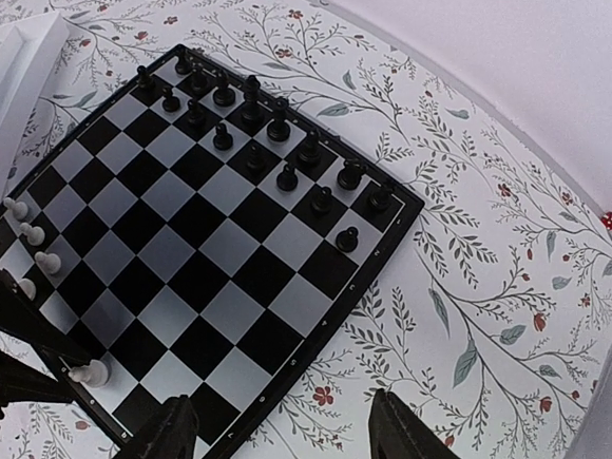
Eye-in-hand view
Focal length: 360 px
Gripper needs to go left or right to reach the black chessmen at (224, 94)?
Left
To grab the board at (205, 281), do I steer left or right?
Left
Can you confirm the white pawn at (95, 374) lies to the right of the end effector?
No
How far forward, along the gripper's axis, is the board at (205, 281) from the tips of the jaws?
Approximately 139mm
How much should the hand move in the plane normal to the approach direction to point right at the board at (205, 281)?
48mm to the left and 47mm down
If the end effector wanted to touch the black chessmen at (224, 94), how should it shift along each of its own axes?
44mm to the left, 67mm up and 247mm forward
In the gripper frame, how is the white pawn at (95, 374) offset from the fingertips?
119mm to the left, 85mm down and 81mm forward
